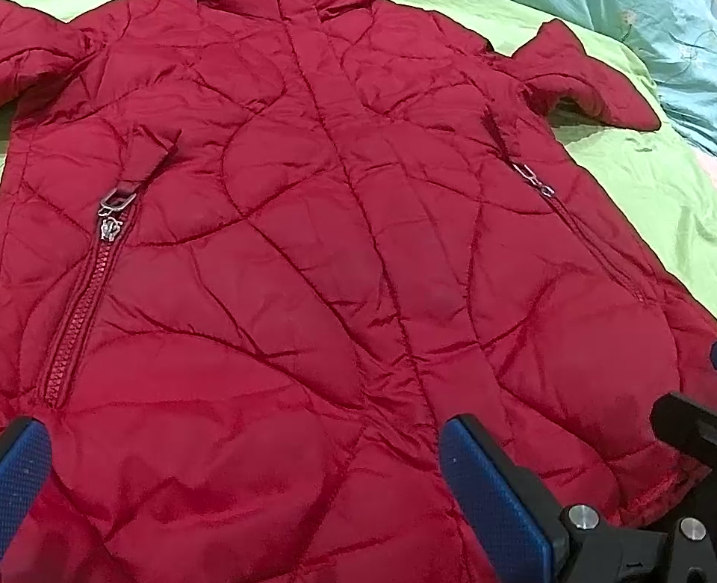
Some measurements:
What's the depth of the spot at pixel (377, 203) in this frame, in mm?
295 mm
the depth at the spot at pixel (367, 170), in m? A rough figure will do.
0.31 m
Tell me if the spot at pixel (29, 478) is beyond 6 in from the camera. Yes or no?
No
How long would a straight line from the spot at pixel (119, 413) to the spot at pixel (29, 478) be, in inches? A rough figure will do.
4 in
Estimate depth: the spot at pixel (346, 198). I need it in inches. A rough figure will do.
12 in
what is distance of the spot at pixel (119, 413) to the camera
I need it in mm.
175 mm
